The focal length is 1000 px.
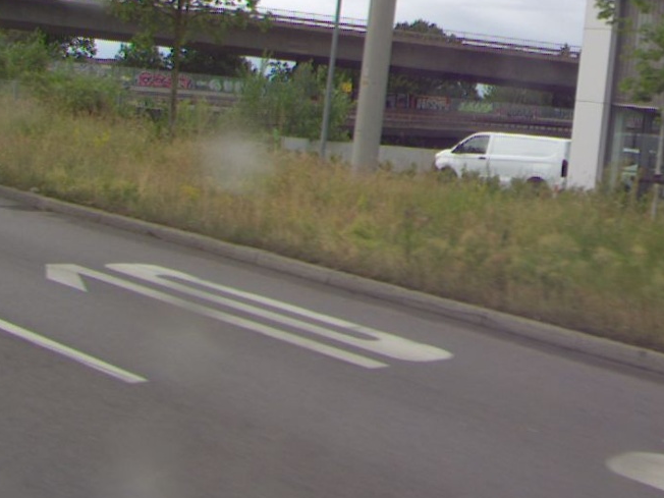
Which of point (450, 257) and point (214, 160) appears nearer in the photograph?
point (450, 257)

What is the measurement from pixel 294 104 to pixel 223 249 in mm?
25136

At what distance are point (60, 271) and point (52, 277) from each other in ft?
1.04

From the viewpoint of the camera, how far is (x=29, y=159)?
54.5 feet

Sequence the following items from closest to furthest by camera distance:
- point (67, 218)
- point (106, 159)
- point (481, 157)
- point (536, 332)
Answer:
point (536, 332) → point (67, 218) → point (106, 159) → point (481, 157)

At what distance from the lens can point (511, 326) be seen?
338 inches

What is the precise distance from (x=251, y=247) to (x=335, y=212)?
1.60 m

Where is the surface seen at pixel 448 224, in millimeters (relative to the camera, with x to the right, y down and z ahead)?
(1361, -261, 11699)

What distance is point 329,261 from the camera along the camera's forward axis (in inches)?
418

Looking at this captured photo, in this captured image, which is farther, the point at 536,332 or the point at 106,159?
the point at 106,159

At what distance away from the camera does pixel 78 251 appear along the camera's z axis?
36.3ft

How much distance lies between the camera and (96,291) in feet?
28.7

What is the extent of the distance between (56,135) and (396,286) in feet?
37.1

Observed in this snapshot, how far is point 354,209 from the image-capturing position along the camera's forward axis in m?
13.5

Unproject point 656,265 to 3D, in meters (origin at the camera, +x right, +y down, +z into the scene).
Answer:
(3.17, 0.18, 9.55)

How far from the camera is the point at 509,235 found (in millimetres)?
11250

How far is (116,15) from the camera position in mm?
20214

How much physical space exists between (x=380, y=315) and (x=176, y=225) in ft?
13.9

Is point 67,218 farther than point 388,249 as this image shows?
Yes

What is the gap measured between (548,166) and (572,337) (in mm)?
20855

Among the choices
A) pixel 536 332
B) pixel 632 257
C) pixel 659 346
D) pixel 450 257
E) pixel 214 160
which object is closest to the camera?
pixel 659 346

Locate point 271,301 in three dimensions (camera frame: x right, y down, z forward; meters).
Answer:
(-0.48, 0.43, 9.07)

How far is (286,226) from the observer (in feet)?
39.9
